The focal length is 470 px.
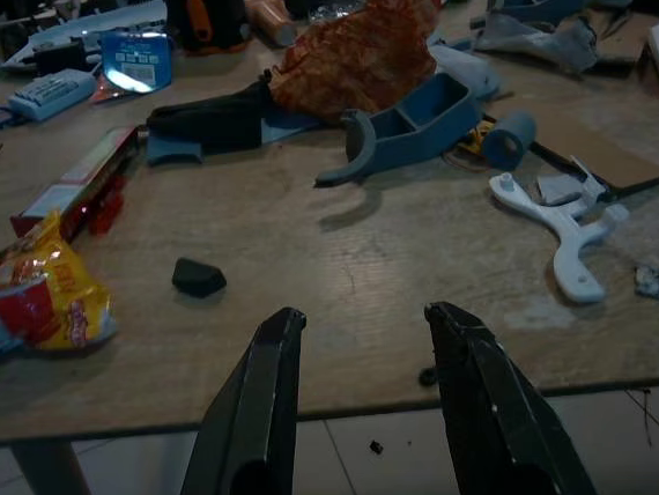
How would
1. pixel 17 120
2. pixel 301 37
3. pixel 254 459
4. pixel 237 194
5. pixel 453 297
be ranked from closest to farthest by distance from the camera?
pixel 254 459
pixel 453 297
pixel 237 194
pixel 301 37
pixel 17 120

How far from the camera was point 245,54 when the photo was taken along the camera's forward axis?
1.892 ft

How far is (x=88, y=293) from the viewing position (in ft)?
0.847

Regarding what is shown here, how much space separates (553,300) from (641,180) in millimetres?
113

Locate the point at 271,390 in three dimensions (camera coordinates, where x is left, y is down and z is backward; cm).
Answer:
(0.9, 2.4, -7.9)

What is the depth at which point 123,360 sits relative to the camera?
0.833ft

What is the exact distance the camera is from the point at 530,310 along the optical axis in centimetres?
24.3

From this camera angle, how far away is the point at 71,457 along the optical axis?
517mm

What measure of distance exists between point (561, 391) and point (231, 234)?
21.3cm

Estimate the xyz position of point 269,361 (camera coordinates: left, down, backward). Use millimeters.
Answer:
(10, 20, -86)

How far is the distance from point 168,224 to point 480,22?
36.8cm

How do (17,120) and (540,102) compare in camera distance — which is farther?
(17,120)

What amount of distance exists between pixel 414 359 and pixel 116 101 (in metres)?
0.465

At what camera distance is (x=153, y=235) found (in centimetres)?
33.2

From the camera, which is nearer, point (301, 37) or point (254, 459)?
point (254, 459)

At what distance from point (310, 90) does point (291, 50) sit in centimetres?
7.2

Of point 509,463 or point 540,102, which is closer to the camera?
point 509,463

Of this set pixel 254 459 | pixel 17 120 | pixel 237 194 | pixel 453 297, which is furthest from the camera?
pixel 17 120

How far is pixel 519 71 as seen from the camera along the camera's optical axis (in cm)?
44.4

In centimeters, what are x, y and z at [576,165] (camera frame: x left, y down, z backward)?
(-16.2, -5.3, -31.6)

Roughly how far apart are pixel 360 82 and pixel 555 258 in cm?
21.0

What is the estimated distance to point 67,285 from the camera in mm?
254

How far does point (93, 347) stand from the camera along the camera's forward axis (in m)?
0.263
